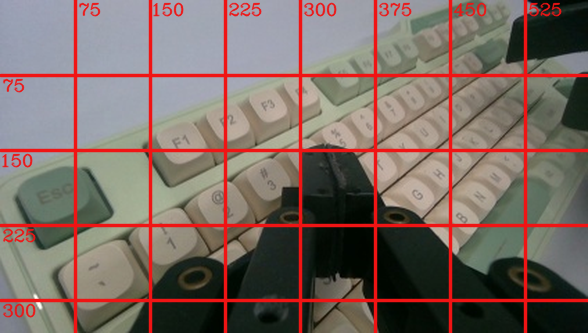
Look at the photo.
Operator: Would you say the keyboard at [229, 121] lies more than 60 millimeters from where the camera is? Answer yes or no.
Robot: Yes.
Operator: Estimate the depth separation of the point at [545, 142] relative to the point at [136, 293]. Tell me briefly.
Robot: by 101 millimeters
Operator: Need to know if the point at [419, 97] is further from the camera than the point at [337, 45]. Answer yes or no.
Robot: No.
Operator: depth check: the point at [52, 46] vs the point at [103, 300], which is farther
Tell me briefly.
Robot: the point at [52, 46]
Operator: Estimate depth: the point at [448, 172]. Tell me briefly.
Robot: Close to 138 millimeters.
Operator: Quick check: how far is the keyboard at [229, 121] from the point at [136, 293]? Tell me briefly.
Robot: About 63 millimeters apart.
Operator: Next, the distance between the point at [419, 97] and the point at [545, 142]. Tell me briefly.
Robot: Looks like 93 millimeters.
